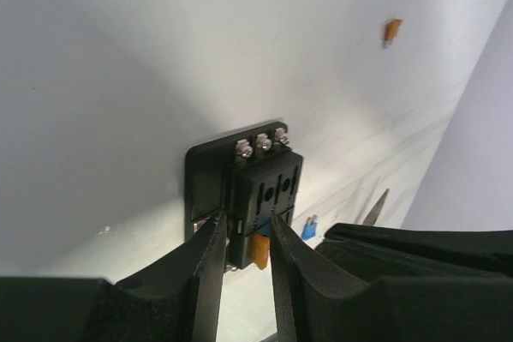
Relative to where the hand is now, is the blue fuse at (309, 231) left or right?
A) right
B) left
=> A)
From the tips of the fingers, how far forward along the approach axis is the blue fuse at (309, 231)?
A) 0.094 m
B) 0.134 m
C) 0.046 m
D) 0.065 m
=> D)
